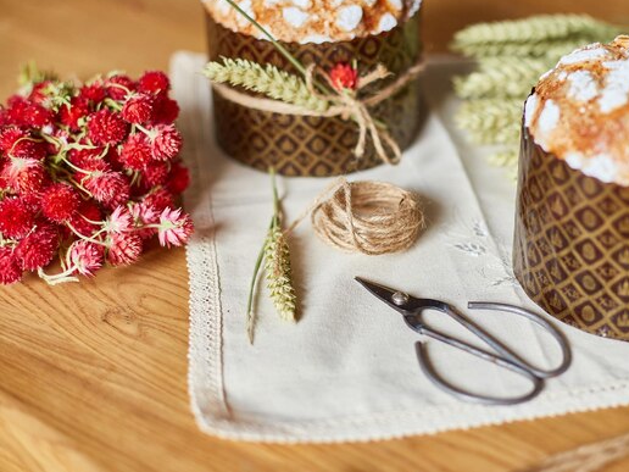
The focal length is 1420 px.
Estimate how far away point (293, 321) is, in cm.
73.7
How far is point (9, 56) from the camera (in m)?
0.98
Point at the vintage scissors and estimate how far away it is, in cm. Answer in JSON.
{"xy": [491, 355], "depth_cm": 70.6}
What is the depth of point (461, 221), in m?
0.82
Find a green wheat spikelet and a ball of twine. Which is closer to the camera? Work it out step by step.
Green wheat spikelet: at (532, 31), depth ≈ 90.8 cm
Ball of twine: at (367, 217), depth ≈ 78.3 cm
Comparison: 78.3 < 90.8
Closer to the camera: ball of twine
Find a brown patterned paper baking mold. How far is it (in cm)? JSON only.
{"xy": [316, 133], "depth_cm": 83.8}
